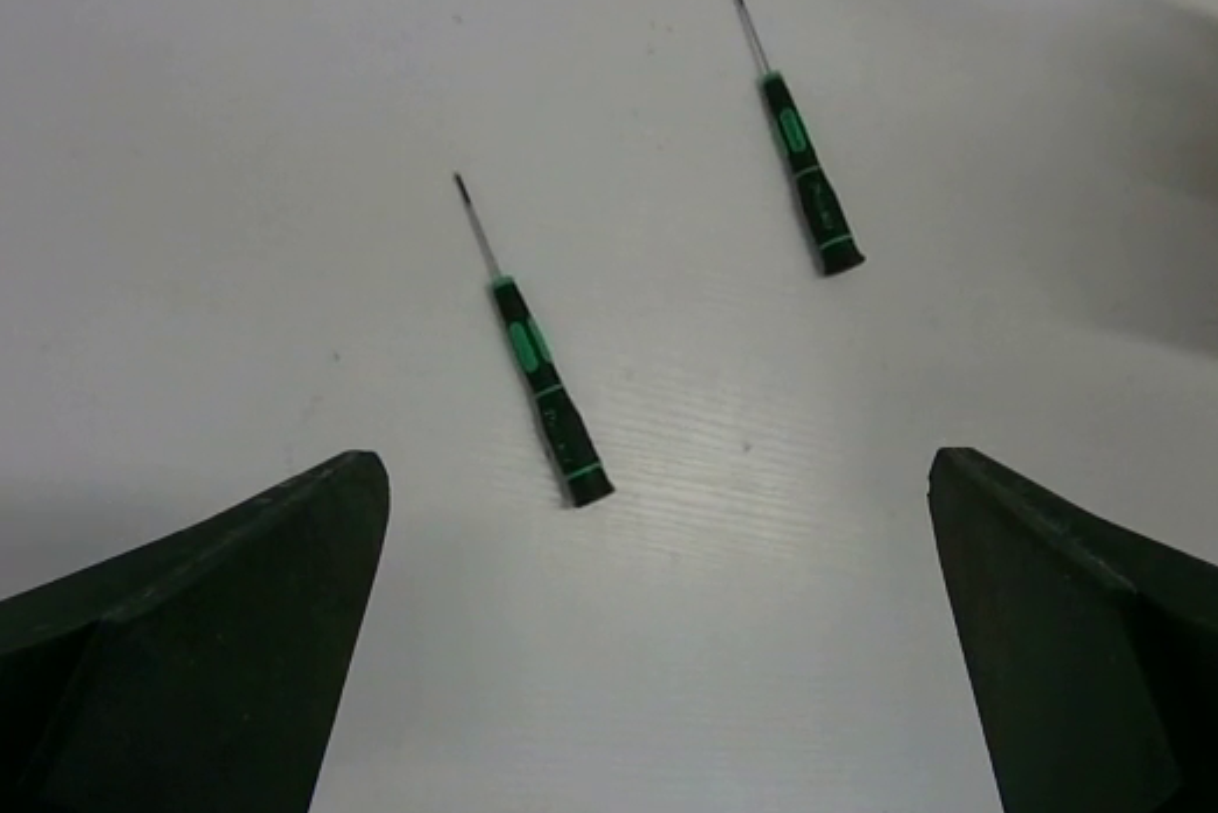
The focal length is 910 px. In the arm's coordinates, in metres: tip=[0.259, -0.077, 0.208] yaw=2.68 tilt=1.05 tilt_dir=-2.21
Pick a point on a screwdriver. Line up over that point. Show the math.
Screwdriver: at (562, 429)
Going straight down, the gripper lands at: (517, 485)
Offset right in the image ≈ 0.015 m
Offset up in the image ≈ 0.021 m
Image right, in the arm's axes = (cos(yaw), sin(yaw)) = (cos(2.68), sin(2.68)) = (-0.895, 0.445)
Image up, in the arm's axes = (-sin(yaw), cos(yaw)) = (-0.445, -0.895)
Move = offset right * image right + offset up * image up = 0.015 * (-0.895, 0.445) + 0.021 * (-0.445, -0.895) = (-0.023, -0.012) m
New position = tip + move = (0.259, -0.077) + (-0.023, -0.012) = (0.236, -0.089) m
Length of the move = sqrt((-0.023)^2 + (-0.012)^2) = 0.026 m
Lined up before the move (within 0.02 m)? 0.026 >= 0.02, so no
